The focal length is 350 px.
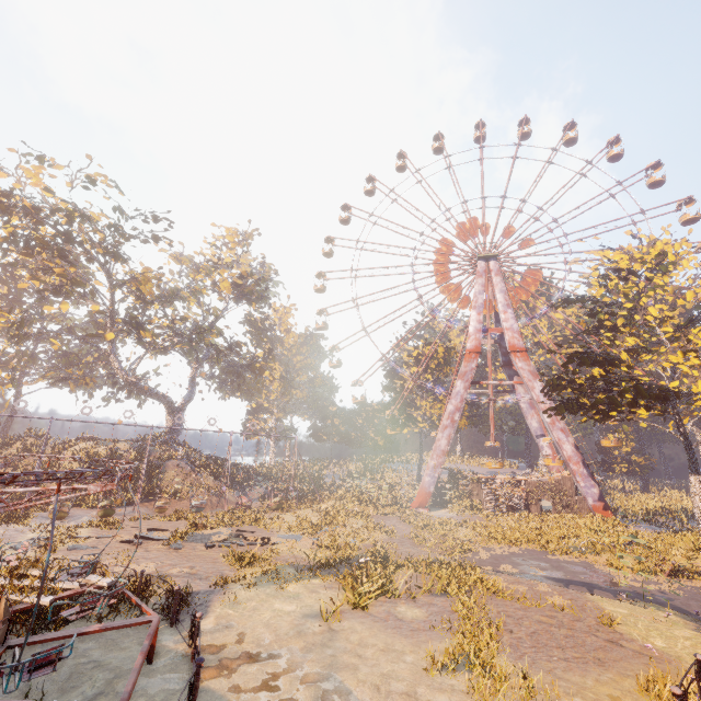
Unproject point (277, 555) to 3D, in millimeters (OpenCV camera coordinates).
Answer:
(-3215, 9064, 15469)

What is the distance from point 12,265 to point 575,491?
53.1 m

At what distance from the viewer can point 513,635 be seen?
384 inches

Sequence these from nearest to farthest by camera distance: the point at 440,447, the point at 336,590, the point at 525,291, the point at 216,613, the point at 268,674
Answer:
the point at 268,674 < the point at 216,613 < the point at 336,590 < the point at 440,447 < the point at 525,291

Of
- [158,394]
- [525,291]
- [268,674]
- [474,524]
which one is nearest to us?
[268,674]

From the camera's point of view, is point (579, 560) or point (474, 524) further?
point (474, 524)

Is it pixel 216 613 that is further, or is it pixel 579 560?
pixel 579 560

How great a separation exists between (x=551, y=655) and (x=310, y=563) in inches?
364

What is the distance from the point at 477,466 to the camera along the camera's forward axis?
73.2 m

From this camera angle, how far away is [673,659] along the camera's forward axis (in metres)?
8.88

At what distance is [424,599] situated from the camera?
11852 millimetres

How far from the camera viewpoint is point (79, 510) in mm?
25109

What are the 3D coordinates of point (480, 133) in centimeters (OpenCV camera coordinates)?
(1810, -3032, 4888)

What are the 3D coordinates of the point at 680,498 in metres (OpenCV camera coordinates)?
(43.75, 19.66, 46.44)

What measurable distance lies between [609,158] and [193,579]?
56.1m

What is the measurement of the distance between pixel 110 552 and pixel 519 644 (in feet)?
55.2

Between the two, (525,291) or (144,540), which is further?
(525,291)

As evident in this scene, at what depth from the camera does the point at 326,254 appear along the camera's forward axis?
4897 cm

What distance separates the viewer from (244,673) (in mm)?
7719

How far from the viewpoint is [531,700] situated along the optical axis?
7.18 meters

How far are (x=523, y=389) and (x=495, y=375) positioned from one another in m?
23.2

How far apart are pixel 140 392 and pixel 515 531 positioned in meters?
36.3

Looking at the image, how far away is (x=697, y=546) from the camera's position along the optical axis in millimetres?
18312
